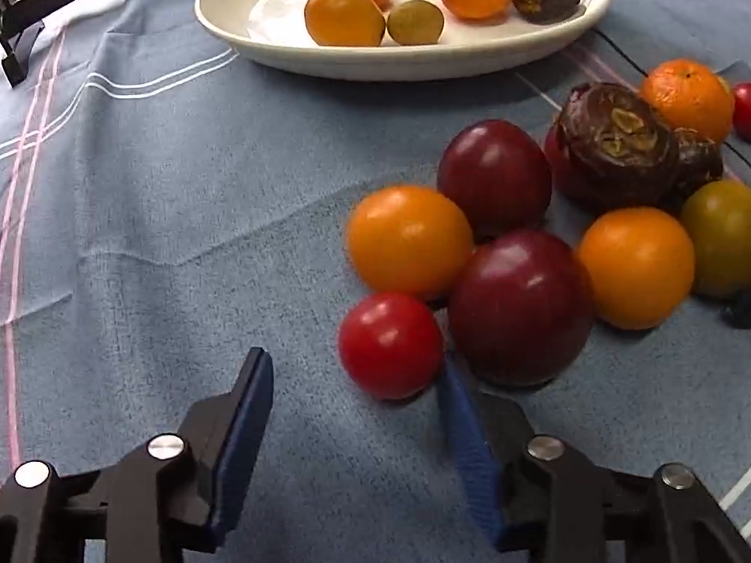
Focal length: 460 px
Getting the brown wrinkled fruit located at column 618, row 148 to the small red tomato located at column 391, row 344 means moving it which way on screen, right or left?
Left
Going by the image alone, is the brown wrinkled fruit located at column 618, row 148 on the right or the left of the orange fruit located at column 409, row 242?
Right
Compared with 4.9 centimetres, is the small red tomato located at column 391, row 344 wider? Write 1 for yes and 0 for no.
0
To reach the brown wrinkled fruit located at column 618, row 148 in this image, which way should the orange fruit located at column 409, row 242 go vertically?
Up
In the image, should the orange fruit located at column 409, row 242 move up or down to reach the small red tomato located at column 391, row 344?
Down
